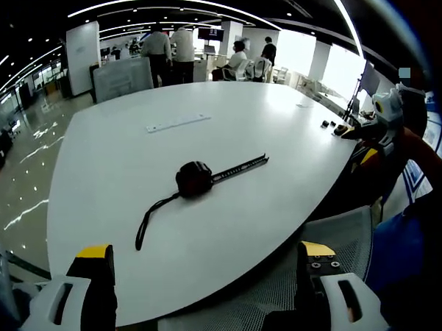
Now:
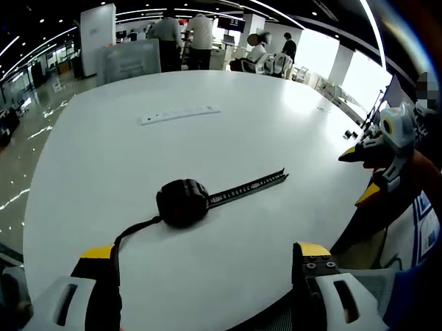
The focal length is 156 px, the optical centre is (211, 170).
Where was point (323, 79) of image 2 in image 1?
[304, 77]
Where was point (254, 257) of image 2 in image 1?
[251, 216]
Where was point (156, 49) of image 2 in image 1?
[146, 65]
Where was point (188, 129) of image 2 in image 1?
[188, 133]
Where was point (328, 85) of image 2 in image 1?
[309, 82]
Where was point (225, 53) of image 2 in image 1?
[207, 63]
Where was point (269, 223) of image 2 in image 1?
[259, 192]
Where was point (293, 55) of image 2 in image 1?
[272, 57]
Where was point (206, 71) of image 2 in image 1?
[194, 83]
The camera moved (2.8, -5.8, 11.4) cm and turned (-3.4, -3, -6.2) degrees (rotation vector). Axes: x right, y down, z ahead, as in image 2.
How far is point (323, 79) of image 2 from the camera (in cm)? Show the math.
In image 1: (304, 77)
Lens distortion: too large to triangulate
Estimated depth ~ 308.9 cm
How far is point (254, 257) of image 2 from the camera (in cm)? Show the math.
In image 1: (251, 216)
Lens distortion: too large to triangulate
Estimated depth ~ 24.5 cm
